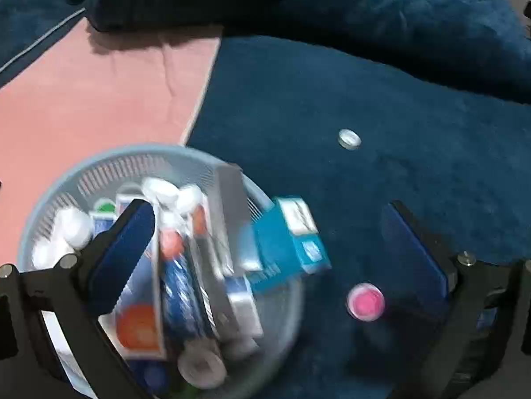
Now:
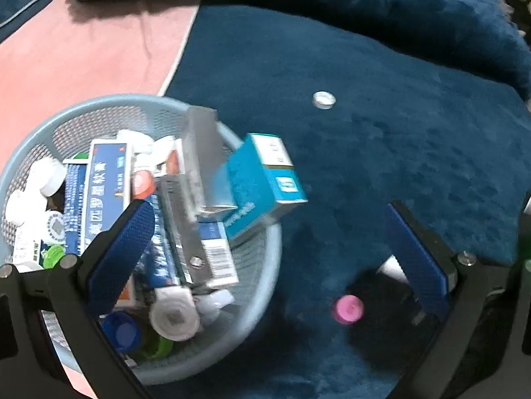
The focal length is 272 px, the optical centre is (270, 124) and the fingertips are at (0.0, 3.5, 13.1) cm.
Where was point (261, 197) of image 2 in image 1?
[288, 262]
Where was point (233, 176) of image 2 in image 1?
[259, 237]
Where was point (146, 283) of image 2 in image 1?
[174, 336]
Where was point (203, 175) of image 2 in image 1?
[229, 235]
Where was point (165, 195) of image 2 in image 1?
[192, 254]
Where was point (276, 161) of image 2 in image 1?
[302, 226]
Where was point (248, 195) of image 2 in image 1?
[275, 260]
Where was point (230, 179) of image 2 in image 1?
[256, 239]
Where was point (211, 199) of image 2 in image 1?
[237, 259]
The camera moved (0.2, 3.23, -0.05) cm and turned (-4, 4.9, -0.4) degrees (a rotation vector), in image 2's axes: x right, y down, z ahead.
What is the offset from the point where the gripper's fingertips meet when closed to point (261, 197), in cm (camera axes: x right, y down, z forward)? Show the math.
In image 1: (288, 262)
Lens distortion: too large to triangulate
Estimated depth ≈ 16.9 cm
Right of the camera ≈ -0.6 cm
Down from the camera ≈ 4.7 cm
From the fingertips = (right, down, depth) - fingertips = (-0.6, 4.7, 16.9) - (0.0, 3.5, 13.1) = (-0.6, 1.2, 3.8) cm
Would the fingertips close on that exact spot? no
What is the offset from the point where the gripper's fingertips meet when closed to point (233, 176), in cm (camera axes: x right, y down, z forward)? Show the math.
In image 1: (259, 237)
Lens distortion: too large to triangulate
Estimated depth ≈ 19.3 cm
Right of the camera = (x - centre x) × depth / focal length = (233 - 270) × 19.3 / 272 = -2.6 cm
Down from the camera = (y - centre y) × depth / focal length = (176 - 124) × 19.3 / 272 = 3.7 cm
From the fingertips = (right, down, depth) - fingertips = (-2.6, 3.7, 19.3) - (0.0, 3.5, 13.1) = (-2.6, 0.2, 6.2) cm
Would the fingertips close on that exact spot? no
